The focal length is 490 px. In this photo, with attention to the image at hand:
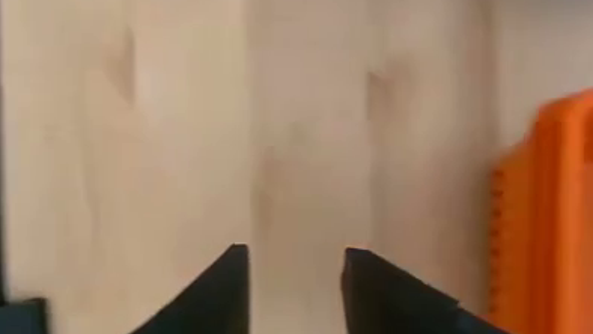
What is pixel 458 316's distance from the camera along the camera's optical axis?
2.86 inches

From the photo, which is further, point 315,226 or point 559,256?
point 315,226

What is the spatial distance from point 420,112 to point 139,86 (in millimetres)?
109

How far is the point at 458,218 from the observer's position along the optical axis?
0.624ft

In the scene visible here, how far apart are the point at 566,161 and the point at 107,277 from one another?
162 mm

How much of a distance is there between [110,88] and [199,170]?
4.8 centimetres

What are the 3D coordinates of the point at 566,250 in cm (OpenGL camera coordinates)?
(7.4, -2.3, -13.9)

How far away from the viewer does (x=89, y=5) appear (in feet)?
0.614

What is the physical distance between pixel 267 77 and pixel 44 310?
0.418 ft

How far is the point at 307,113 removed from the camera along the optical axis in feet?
0.621

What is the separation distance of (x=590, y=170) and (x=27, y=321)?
0.222m

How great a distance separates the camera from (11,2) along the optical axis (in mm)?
186

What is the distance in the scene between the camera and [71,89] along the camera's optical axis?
0.612 feet

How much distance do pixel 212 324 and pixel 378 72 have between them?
143 mm

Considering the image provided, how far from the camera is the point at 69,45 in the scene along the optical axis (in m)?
0.187

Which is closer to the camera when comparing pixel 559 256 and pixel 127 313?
pixel 559 256

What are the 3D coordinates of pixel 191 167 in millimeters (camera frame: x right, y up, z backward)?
(-41, 0, -188)

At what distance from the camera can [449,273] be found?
190mm

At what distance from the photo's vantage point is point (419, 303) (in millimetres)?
77

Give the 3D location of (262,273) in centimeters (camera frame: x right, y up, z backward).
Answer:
(-1.4, -4.1, -18.8)

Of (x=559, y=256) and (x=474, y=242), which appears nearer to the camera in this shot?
(x=559, y=256)
